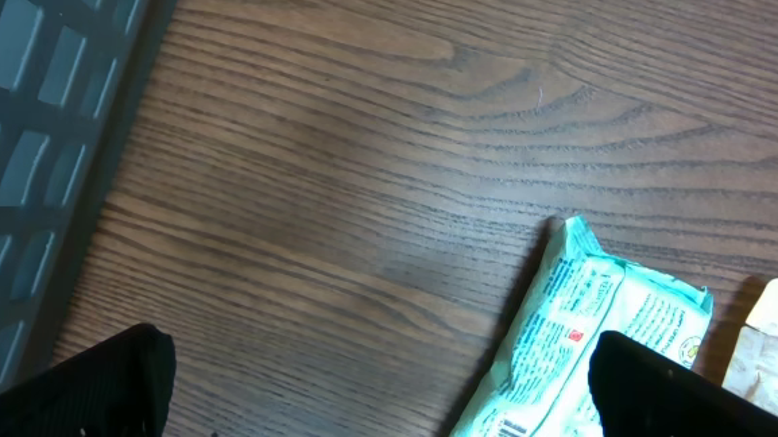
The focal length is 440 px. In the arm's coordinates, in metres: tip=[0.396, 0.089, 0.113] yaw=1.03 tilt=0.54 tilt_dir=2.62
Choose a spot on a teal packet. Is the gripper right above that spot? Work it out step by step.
Teal packet: at (596, 294)
Going straight down, the gripper lands at: (378, 284)
Error right in the image ≈ 0.091 m
Error up in the image ≈ 0.001 m
Image right, in the arm's axes = (cos(yaw), sin(yaw)) = (cos(1.03), sin(1.03)) = (0.515, 0.857)
Image up, in the arm's axes = (-sin(yaw), cos(yaw)) = (-0.857, 0.515)
Move = error right · image right + error up · image up = 0.091 · (0.515, 0.857) + 0.001 · (-0.857, 0.515) = (0.046, 0.079) m
Target = tip + move = (0.396, 0.089) + (0.046, 0.079) = (0.442, 0.168) m
Length of the move = √(0.046² + 0.079²) = 0.091 m
Lined up (within 0.02 m)? 0.091 ≥ 0.02, so no
